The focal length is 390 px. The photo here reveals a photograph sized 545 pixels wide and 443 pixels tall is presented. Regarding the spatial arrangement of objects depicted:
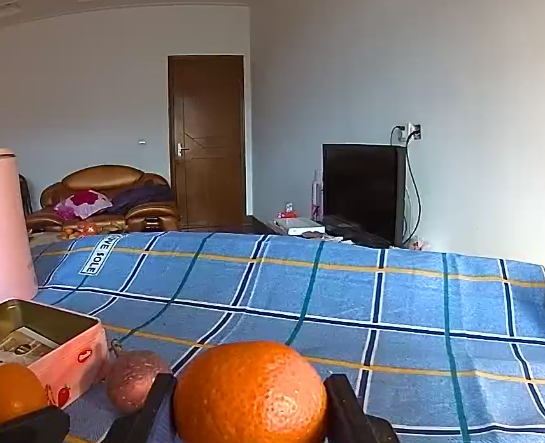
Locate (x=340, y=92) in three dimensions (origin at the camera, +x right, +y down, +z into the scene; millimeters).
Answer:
(446, -844, 2429)

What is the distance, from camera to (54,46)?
12.159ft

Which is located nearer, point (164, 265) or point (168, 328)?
point (168, 328)

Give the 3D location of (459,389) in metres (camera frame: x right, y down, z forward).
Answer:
(0.152, 0.128, 0.266)

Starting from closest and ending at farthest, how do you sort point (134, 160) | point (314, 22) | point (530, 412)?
point (530, 412) < point (314, 22) < point (134, 160)

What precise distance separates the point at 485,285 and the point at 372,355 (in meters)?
0.178

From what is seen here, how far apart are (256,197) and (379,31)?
9.381 feet

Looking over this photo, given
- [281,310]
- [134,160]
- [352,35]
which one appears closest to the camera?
[281,310]

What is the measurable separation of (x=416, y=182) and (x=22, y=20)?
178.36 inches

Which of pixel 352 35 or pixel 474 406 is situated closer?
pixel 474 406

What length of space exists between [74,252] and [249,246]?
0.282m

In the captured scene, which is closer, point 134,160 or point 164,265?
point 164,265

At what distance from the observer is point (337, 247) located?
1.574 feet

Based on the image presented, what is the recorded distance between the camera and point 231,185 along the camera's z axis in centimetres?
472.9

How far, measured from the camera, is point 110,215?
10.975 feet

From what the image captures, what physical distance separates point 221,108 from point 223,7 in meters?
1.306

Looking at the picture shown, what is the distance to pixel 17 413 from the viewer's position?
117 mm

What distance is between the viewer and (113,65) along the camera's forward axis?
3.984 metres

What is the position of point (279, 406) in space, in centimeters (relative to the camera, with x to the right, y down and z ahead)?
(0.2, 4.5, 8.8)

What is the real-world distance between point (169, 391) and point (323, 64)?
9.232 feet

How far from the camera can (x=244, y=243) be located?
508 mm

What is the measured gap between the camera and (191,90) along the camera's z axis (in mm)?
4375

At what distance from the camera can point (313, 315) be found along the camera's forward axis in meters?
0.404
